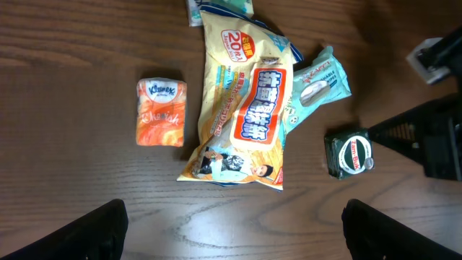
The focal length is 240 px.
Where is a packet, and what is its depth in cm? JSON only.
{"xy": [161, 91], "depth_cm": 25.2}
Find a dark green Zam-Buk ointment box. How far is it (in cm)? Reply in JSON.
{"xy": [349, 144], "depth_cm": 31.9}
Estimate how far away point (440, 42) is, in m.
0.221
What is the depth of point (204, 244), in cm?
32.7
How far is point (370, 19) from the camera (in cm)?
35.3
